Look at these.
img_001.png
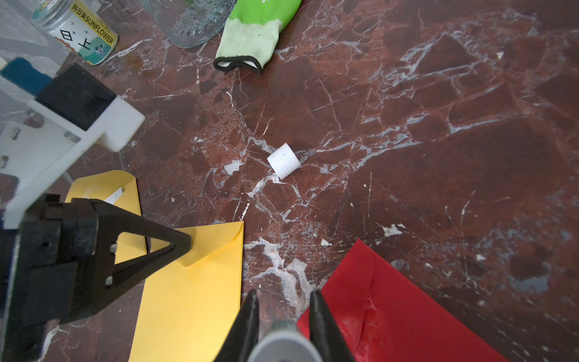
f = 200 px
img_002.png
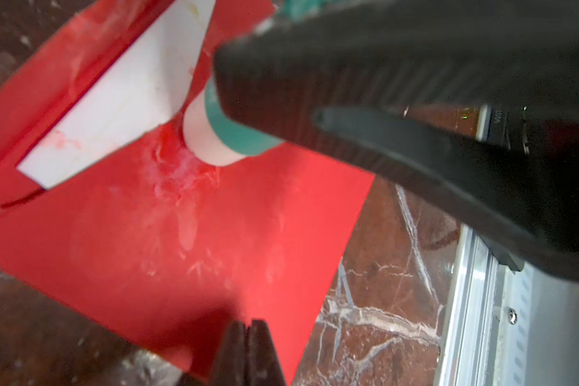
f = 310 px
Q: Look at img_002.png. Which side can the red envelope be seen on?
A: left
